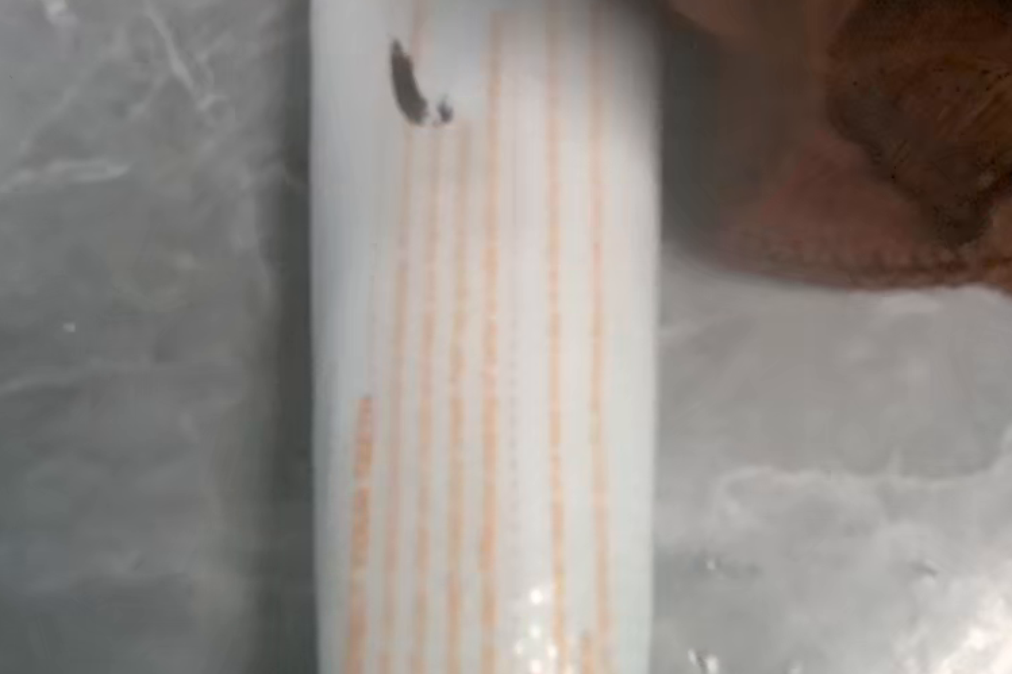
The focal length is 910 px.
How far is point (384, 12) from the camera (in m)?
0.103
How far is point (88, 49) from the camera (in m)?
0.114
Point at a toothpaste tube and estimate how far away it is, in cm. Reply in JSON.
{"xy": [481, 361], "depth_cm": 8.8}
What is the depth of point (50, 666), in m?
0.098
